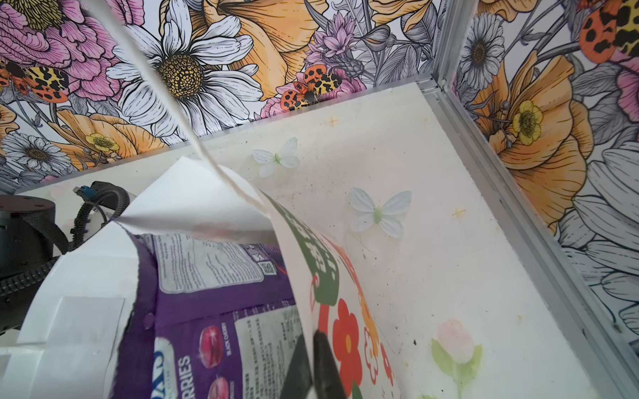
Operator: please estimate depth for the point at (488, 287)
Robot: 33.4 cm.
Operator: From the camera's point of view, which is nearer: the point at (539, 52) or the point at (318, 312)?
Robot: The point at (318, 312).
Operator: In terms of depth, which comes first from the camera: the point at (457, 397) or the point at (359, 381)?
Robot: The point at (359, 381).
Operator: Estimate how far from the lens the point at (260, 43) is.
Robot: 48.8 cm.
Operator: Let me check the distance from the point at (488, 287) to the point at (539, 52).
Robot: 32.1 cm.
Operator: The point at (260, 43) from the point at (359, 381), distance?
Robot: 54.8 cm.
